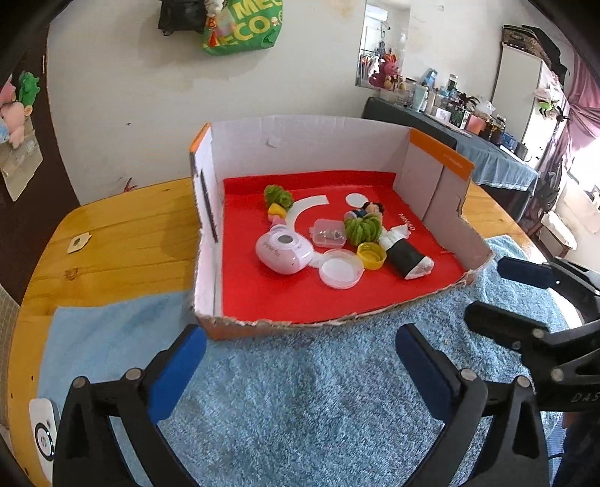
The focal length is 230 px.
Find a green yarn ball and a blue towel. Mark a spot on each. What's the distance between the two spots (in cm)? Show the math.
Green yarn ball: pixel (276, 193), depth ≈ 25.4 cm
Blue towel: pixel (321, 406), depth ≈ 13.7 cm
Difference in the image plane ≈ 18.3 cm
Depth difference = 25.4 - 13.7 = 11.7 cm
Straight-line distance = sqrt(difference in the image plane^2 + depth difference^2) = sqrt(18.3^2 + 11.7^2) = 21.7 cm
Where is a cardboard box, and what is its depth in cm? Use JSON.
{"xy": [428, 178], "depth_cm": 26.1}
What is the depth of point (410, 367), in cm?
8.7
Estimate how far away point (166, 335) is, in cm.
16.1
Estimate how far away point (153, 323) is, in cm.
16.6
